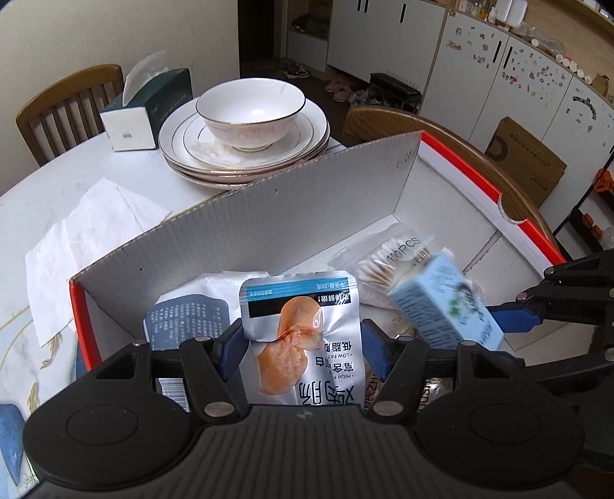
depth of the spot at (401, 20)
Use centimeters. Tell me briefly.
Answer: Around 123.2 cm.
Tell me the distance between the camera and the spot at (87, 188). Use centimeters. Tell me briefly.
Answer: Somewhere near 27.8 cm.
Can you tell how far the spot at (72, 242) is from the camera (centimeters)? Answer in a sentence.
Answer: I'd estimate 23.2 cm.
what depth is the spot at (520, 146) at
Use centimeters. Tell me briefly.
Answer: Approximately 108.5 cm.
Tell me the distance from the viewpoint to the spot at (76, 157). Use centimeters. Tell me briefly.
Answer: Close to 31.5 cm.
